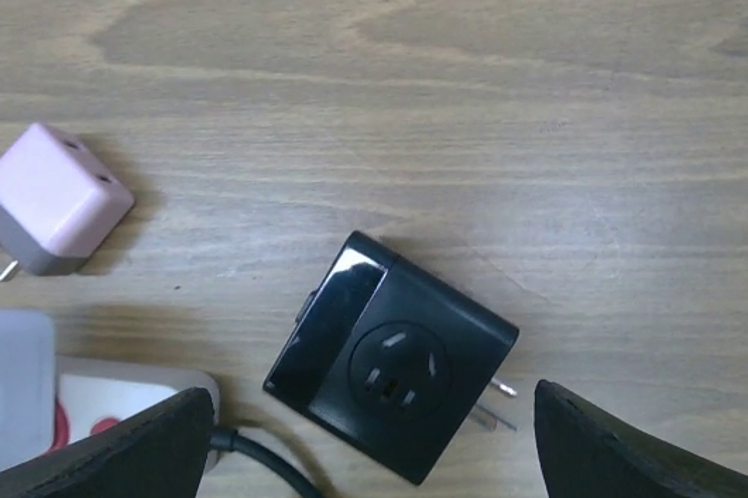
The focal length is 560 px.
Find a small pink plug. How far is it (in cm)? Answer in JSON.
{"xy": [50, 202], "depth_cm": 20.9}
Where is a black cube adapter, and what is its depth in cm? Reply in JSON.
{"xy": [391, 359], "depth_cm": 17.4}
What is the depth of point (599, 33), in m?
0.21
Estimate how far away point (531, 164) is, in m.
0.22
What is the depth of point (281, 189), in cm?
22.9
